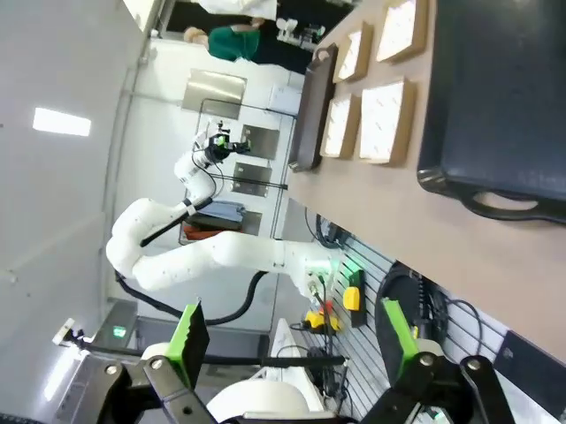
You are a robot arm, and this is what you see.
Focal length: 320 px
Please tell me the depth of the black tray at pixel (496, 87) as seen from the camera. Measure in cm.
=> 28.1 centimetres
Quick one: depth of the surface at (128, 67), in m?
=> 3.388 metres
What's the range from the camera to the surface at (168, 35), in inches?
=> 148.4 inches
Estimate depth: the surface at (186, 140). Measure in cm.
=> 401.7 centimetres
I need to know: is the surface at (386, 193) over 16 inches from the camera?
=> Yes
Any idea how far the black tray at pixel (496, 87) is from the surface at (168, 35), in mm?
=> 4649 millimetres
